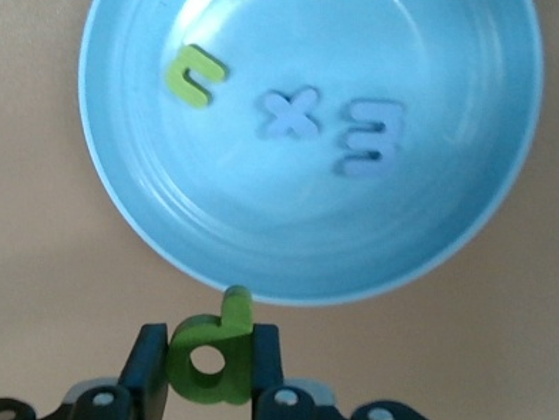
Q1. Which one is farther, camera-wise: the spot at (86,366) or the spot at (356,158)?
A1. spot at (86,366)

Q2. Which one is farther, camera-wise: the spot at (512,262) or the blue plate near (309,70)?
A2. spot at (512,262)

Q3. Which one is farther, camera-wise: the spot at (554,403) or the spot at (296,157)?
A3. spot at (554,403)

